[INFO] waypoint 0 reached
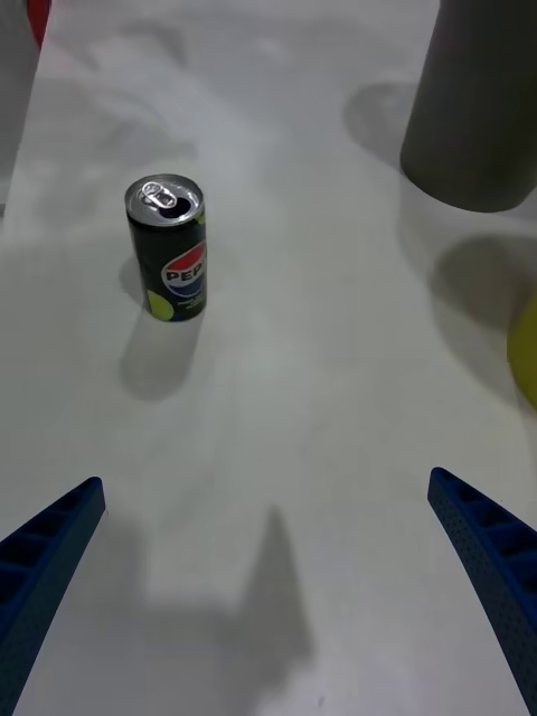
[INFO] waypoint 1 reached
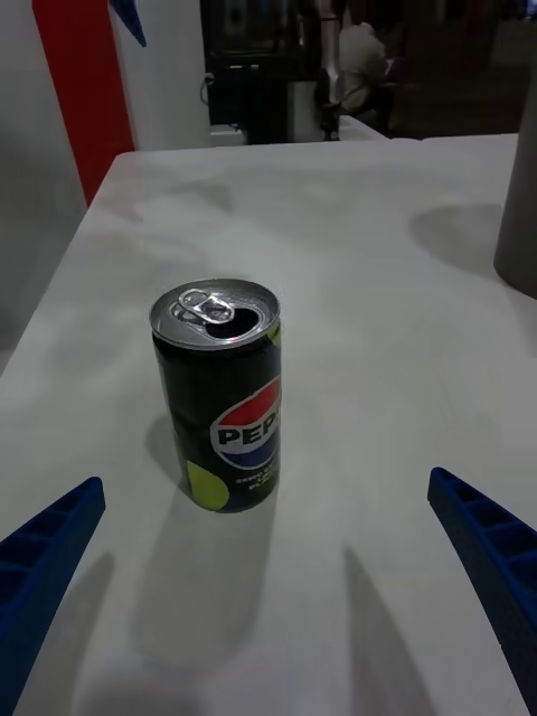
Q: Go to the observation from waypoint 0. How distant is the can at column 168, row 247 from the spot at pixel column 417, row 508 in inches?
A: 9.4 inches.
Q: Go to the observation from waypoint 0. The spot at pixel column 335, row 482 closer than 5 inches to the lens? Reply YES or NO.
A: NO.
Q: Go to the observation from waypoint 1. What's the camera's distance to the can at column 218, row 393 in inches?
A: 6.5 inches.
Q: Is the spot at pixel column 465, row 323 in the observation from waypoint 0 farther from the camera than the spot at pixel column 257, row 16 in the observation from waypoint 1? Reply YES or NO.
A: NO.
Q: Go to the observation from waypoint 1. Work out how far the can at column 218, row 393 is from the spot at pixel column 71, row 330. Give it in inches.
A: 9.1 inches.
